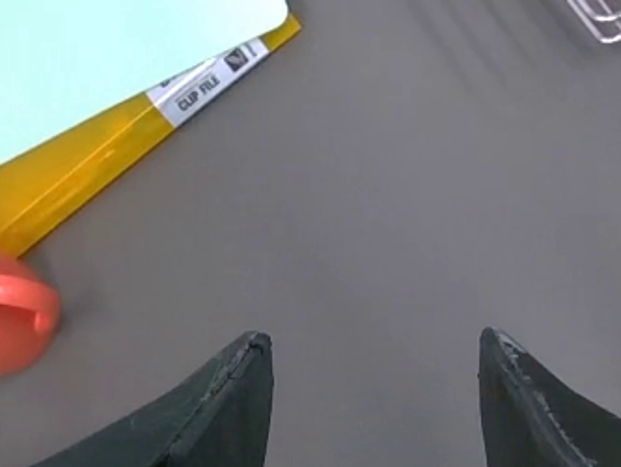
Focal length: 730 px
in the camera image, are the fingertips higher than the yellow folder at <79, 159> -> No
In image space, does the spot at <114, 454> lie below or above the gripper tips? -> Below
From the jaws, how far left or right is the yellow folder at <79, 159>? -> Left by 168 mm
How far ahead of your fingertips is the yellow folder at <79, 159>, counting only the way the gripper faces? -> 225 mm
